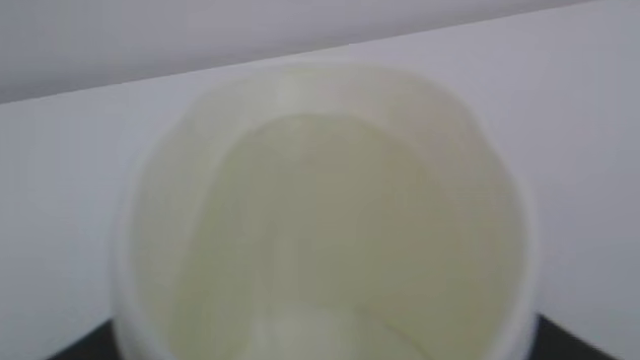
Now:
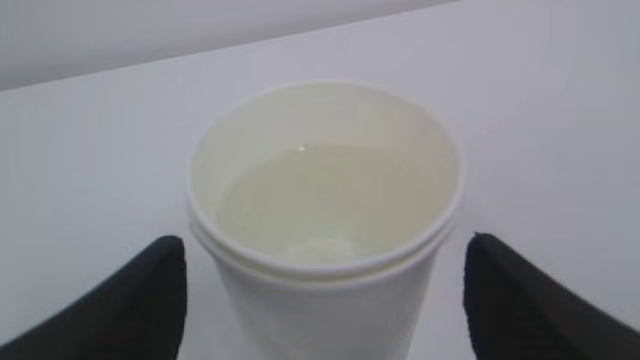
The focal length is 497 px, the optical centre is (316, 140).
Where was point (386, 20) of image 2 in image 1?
[438, 35]
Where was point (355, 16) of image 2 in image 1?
[401, 30]
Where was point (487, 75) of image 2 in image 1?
[562, 102]
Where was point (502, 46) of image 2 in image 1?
[576, 68]
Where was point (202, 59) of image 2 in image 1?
[231, 72]
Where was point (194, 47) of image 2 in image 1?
[223, 58]
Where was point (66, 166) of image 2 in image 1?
[70, 194]
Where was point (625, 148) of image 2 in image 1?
out of view
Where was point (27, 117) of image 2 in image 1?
[34, 132]
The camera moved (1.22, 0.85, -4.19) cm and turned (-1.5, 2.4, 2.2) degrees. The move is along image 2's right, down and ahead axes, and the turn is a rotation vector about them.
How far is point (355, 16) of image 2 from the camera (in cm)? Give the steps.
In image 1: (401, 30)
Lens distortion: small
Corrected for the turn = (401, 30) rotated by (1.5, -2.4, -2.2) degrees = (376, 14)
Shift in x = 376 − 355 = 21 px
Pixels from centre = 376 − 316 = 60 px
Depth = (focal length × move right − pixels from centre × move ahead) / shift = (497 × 1.22 − 60 × (-4.19)) / 21 = (606.34 − (-251.4)) / 21 = 857.74 / 21 = 40.8 cm
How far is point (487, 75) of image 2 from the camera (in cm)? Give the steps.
In image 1: (562, 102)
Lens distortion: small
Corrected for the turn = (562, 102) rotated by (1.5, -2.4, -2.2) degrees = (535, 81)
Shift in x = 535 − 487 = 48 px
Pixels from centre = 535 − 316 = 219 px
Depth = (focal length × move right − pixels from centre × move ahead) / shift = (497 × 1.22 − 219 × (-4.19)) / 48 = (606.34 − (-917.61)) / 48 = 1523.95 / 48 = 31.7 cm
